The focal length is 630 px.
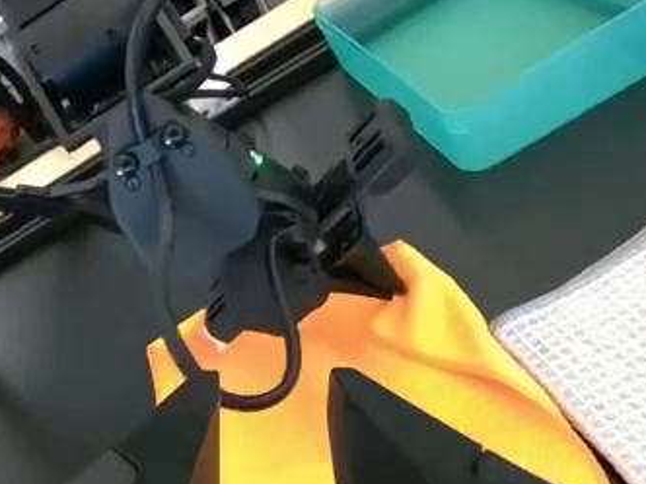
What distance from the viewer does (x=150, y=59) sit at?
30.2 cm

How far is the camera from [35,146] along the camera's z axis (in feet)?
8.550

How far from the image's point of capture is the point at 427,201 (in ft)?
1.625

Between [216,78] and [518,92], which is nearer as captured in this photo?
[518,92]

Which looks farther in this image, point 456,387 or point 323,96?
point 323,96

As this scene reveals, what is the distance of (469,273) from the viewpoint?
43.9 centimetres

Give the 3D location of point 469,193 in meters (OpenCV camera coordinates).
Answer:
(0.104, -0.034, 0.487)

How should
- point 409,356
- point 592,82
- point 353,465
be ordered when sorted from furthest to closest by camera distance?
1. point 592,82
2. point 409,356
3. point 353,465

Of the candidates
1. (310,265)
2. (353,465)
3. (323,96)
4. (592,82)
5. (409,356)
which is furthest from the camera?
(323,96)

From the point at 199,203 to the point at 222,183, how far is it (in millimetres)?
14

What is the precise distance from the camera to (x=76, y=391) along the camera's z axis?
48.2cm

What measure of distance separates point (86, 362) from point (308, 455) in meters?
0.224

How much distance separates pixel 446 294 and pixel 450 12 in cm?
34.4

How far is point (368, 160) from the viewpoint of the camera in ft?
1.155

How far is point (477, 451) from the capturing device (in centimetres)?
7.6

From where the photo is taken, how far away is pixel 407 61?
0.619 meters

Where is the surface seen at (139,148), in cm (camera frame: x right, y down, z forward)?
(-7.7, -3.9, 25.7)

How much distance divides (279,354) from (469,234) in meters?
0.156

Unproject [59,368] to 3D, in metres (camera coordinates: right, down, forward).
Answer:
(-0.224, 0.108, 0.505)

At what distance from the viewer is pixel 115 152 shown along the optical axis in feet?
0.840

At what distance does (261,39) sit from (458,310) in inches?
18.29

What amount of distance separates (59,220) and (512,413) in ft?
1.602

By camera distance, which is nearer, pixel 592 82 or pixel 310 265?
pixel 310 265
